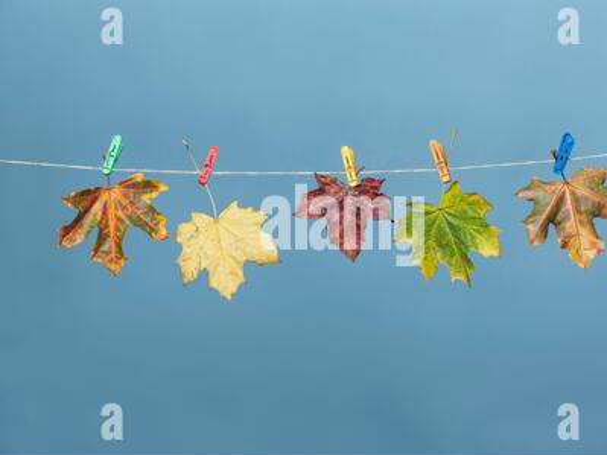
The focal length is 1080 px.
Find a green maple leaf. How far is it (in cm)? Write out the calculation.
Location: (449, 233)
Endpoints: (396, 239), (498, 229)
Size in pixels = √((498 − 396)² + (239 − 229)²) = 102 px
True size ≈ 13.4 cm
Depth = focal length × true size ÷ size in pixels = 1080 × 13.4 ÷ 102 = 141.9 cm
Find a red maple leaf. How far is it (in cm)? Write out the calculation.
Location: (346, 210)
Endpoints: (300, 203), (388, 216)
Size in pixels = √((388 − 300)² + (216 − 203)²) = 89 px
True size ≈ 11.7 cm
Depth = focal length × true size ÷ size in pixels = 1080 × 11.7 ÷ 89 = 142.0 cm
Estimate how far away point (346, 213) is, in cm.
142.0
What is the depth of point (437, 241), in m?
1.417
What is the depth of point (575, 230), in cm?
140.8
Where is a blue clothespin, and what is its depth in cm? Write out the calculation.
Location: (563, 154)
Endpoints: (557, 172), (569, 134)
Size in pixels = √((569 − 557)² + (172 − 134)²) = 40 px
True size ≈ 5.2 cm
Depth = focal length × true size ÷ size in pixels = 1080 × 5.2 ÷ 40 = 140.4 cm
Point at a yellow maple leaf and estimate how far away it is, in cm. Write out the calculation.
Location: (224, 247)
Endpoints: (177, 260), (270, 235)
Size in pixels = √((270 − 177)² + (260 − 235)²) = 96 px
True size ≈ 12.6 cm
Depth = focal length × true size ÷ size in pixels = 1080 × 12.6 ÷ 96 = 141.8 cm
